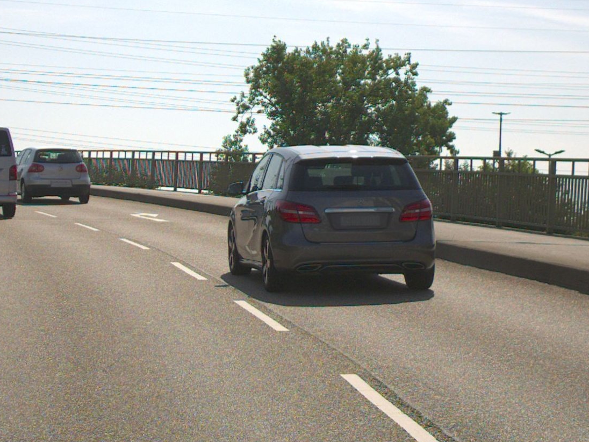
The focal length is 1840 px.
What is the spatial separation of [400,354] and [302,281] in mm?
4704

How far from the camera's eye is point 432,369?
13041mm

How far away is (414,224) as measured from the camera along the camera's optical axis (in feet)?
60.0

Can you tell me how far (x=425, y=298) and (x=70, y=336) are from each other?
470 cm

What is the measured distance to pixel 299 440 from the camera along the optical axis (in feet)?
32.8

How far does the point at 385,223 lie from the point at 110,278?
4.80 meters

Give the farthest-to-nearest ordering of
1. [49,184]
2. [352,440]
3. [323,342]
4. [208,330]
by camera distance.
1. [49,184]
2. [208,330]
3. [323,342]
4. [352,440]

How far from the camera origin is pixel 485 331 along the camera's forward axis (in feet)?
51.3

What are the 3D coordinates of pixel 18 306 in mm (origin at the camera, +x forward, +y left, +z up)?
(18098, 2726, -836)

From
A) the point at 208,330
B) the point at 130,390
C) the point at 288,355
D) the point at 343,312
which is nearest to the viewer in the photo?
the point at 130,390

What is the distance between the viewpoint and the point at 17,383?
12.3m

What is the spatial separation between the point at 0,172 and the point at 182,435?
2765 cm

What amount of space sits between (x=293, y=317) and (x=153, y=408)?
5.99 m

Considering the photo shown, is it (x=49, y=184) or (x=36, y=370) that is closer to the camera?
(x=36, y=370)

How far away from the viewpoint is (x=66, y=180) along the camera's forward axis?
46.2 meters

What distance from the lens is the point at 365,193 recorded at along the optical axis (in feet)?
59.6

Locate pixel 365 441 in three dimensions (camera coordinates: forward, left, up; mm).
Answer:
(9914, -378, -1171)

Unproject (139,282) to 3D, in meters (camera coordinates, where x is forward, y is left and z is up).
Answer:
(21.28, 1.79, -0.71)

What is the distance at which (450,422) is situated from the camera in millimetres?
10557

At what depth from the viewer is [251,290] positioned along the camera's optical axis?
65.7 ft

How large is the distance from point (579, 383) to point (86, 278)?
10.6 meters

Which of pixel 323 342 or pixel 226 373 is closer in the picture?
pixel 226 373
